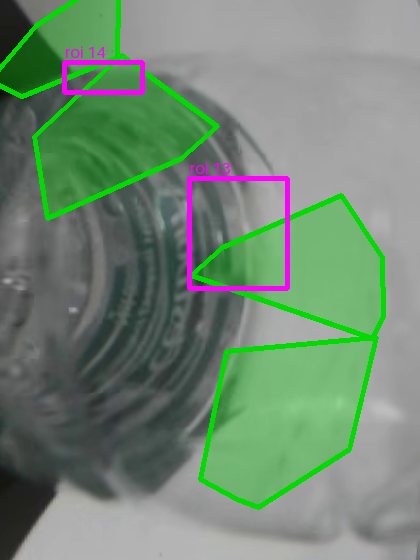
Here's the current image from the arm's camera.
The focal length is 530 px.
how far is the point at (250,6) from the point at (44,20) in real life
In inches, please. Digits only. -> 5.2
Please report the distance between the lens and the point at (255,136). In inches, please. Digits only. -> 10.8
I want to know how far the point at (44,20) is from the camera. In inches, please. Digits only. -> 6.5
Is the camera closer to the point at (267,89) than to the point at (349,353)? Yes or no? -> Yes.
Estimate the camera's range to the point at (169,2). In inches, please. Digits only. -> 8.3
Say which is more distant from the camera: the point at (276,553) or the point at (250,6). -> point at (276,553)
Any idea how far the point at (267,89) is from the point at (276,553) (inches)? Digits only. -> 10.5
